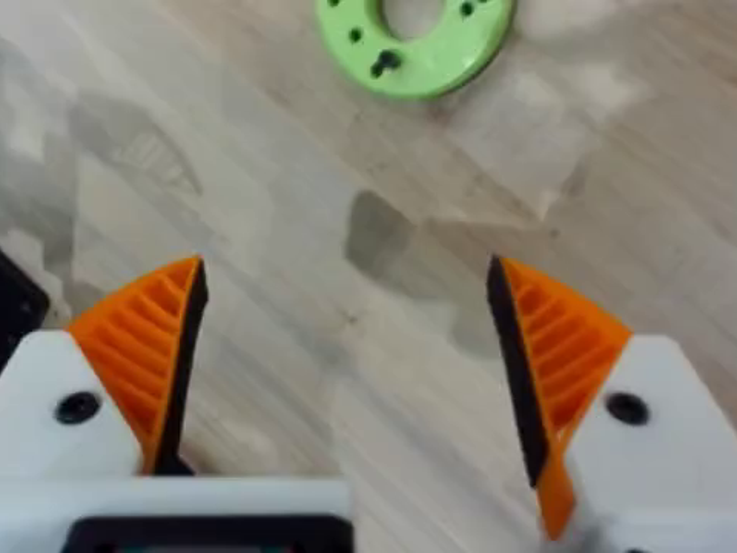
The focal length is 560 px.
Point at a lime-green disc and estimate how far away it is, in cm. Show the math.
Pixel: (416, 68)
Endpoints: (329, 49), (498, 49)
Span in the image = 498 - 329 = 169 px
Actual span: about 8.2 cm
Distance from the camera = focal length * actual span / span in the image = 560 * 8.2 / 169 = 27.2 cm
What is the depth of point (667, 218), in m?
0.265
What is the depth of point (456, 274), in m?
0.307
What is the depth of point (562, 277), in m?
0.289
